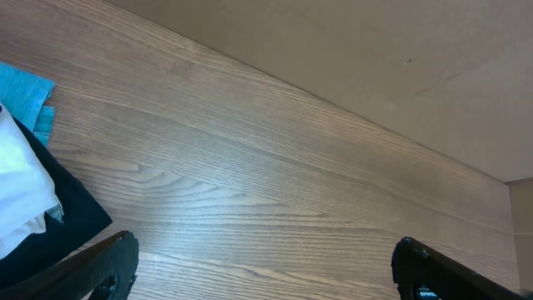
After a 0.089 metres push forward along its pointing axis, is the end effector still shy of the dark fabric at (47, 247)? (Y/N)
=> Y.
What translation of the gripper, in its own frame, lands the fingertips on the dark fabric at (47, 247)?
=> Left by 0.273 metres, down by 0.181 metres, forward by 0.173 metres.
